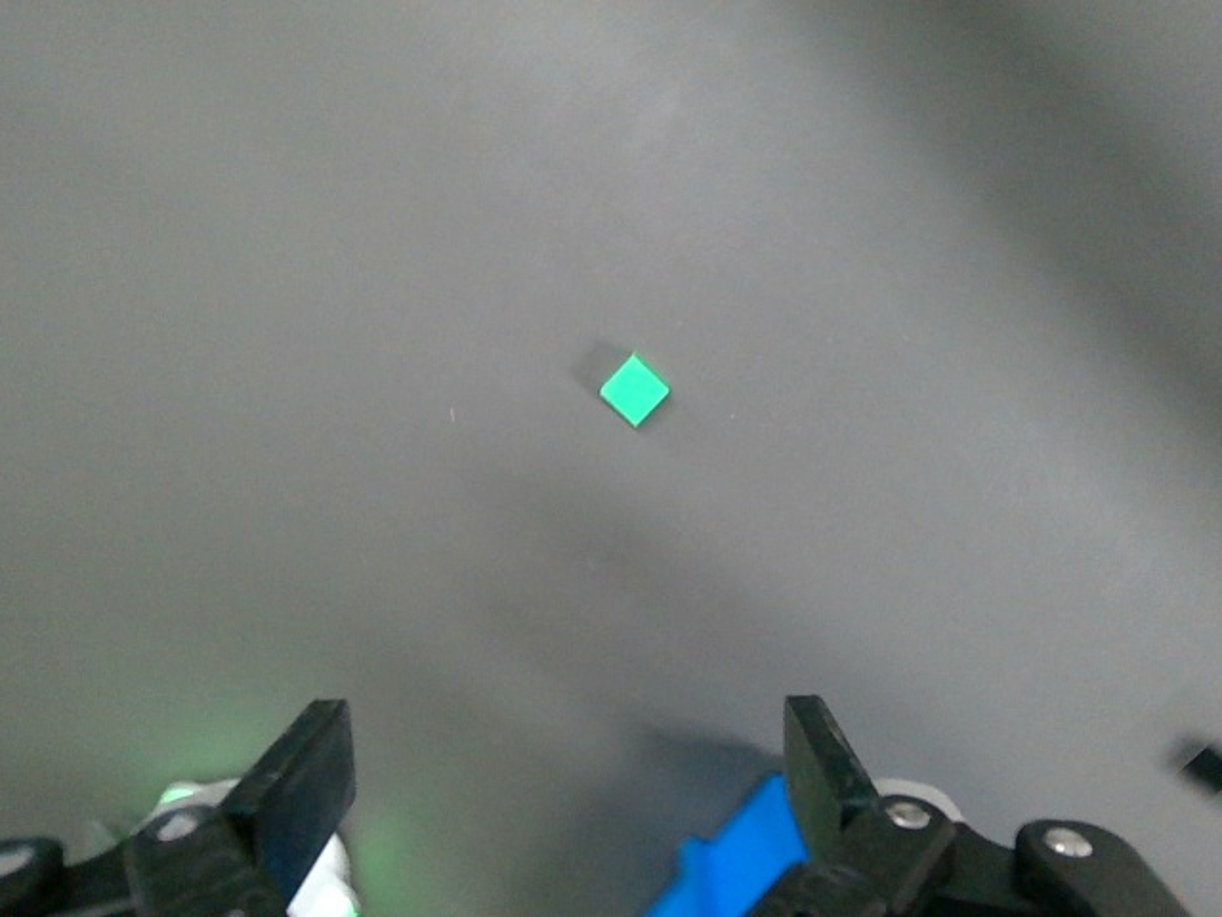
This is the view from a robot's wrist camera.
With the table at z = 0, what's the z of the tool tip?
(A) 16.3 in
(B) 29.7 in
(A) 16.3 in
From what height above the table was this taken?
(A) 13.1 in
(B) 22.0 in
(B) 22.0 in
